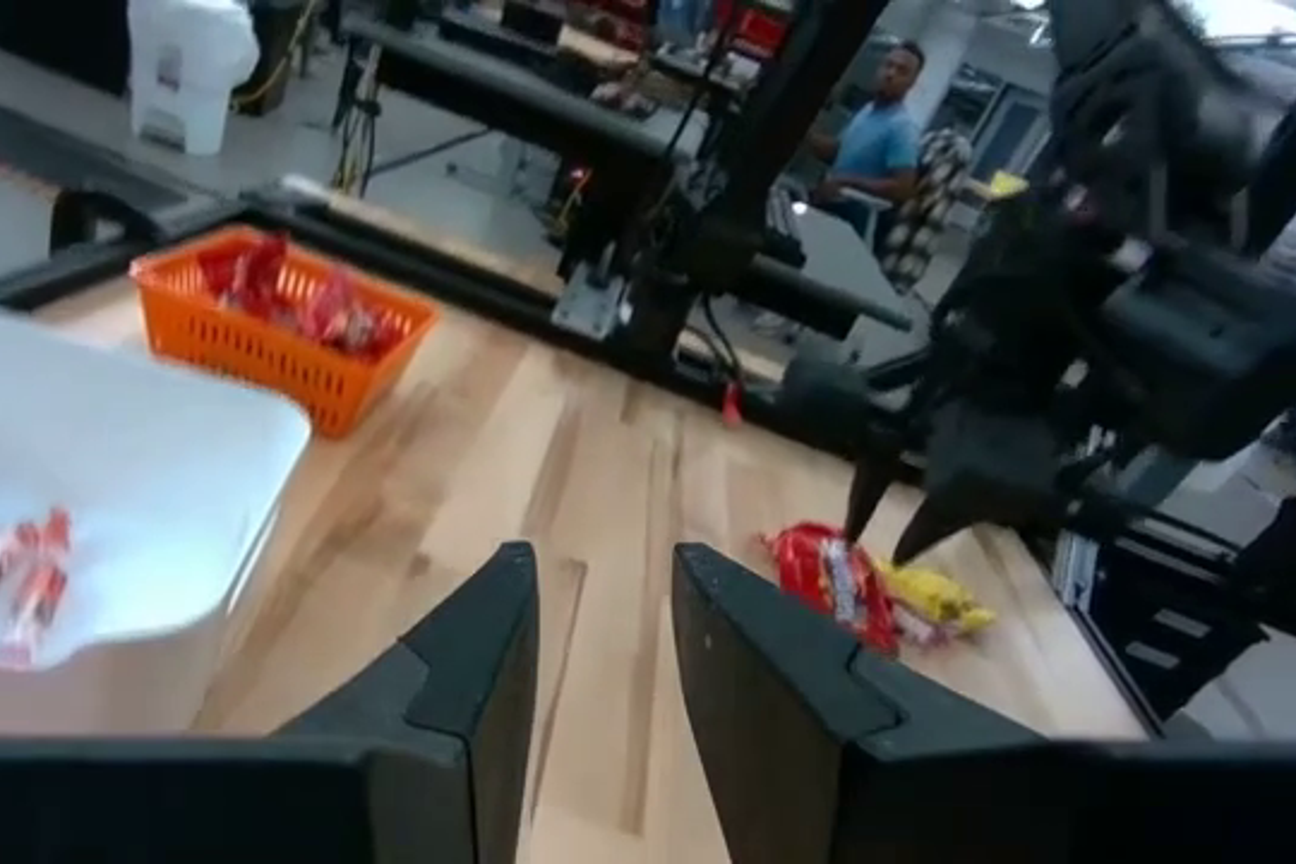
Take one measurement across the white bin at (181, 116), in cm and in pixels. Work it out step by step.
True size ~ 48.3 cm
Edges: (130, 78), (246, 78)
Size in the image = 246 - 130 = 116 px
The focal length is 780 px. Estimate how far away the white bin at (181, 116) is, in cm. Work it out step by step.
Distance from the camera = focal length * true size / size in the image = 780 * 48.3 / 116 = 324.8 cm
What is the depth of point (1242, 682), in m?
2.31
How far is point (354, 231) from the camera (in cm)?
70.8
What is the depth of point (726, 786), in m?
0.09
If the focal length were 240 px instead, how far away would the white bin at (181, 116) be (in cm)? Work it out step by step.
Distance from the camera = focal length * true size / size in the image = 240 * 48.3 / 116 = 99.9 cm
